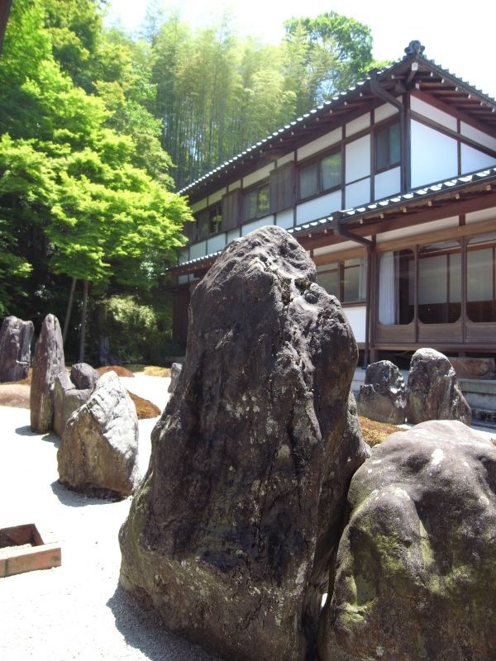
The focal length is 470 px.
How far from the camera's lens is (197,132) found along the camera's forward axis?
2719cm

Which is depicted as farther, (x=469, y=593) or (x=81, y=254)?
(x=81, y=254)

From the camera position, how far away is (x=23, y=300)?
16.9 meters

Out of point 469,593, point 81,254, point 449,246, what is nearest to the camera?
point 469,593

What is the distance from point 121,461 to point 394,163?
10.3 metres

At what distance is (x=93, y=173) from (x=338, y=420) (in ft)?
51.7

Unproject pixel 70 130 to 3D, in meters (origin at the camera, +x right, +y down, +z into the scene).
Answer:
(-6.00, -6.75, 15.96)

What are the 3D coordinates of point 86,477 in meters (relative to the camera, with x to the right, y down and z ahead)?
(-1.41, 1.28, 4.12)

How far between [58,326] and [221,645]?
21.3 ft

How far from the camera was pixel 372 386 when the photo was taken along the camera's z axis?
756 cm

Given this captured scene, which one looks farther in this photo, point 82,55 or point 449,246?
point 82,55

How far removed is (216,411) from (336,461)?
2.14 ft

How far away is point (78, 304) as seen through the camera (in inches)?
721

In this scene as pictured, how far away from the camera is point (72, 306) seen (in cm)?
1767

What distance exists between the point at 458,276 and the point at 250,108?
56.8 feet

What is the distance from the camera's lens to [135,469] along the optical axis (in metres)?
4.32

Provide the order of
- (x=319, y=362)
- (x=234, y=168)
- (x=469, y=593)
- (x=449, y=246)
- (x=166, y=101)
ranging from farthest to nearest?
(x=166, y=101), (x=234, y=168), (x=449, y=246), (x=319, y=362), (x=469, y=593)

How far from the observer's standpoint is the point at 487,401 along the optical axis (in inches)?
327

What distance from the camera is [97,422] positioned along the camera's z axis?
4113mm

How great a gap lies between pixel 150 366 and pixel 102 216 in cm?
570

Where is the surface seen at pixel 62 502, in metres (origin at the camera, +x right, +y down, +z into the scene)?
(-1.55, 1.44, 3.95)

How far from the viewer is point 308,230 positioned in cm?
1179

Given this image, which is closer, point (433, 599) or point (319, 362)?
point (433, 599)
